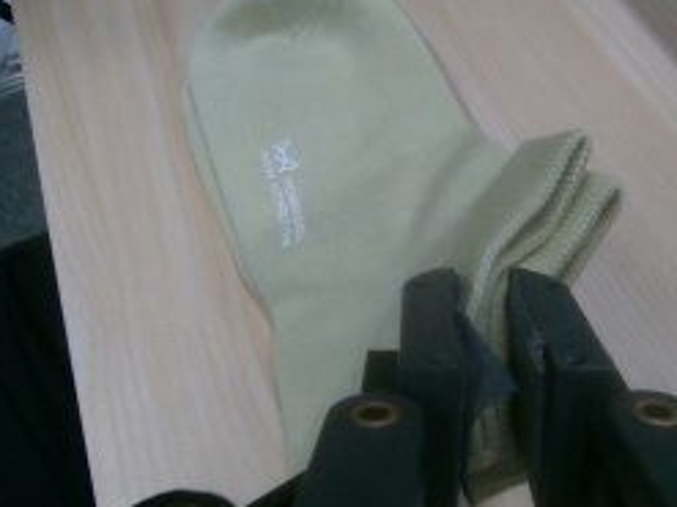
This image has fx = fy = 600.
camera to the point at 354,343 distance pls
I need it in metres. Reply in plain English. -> The estimated depth of the point at 354,343 from the camera is 0.145 m.
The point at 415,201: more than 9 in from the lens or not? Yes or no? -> no
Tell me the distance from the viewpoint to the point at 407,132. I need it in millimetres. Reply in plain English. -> The distance from the camera to the point at 407,132 is 185 mm.
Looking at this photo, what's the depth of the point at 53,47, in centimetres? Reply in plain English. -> The camera sees the point at 53,47 at a depth of 24.6 cm.
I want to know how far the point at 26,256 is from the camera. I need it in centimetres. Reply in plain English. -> Along the camera's viewing axis, the point at 26,256 is 32.6 cm out.
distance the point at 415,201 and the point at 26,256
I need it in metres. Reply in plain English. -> The distance of the point at 415,201 from the point at 26,256 is about 0.239 m.
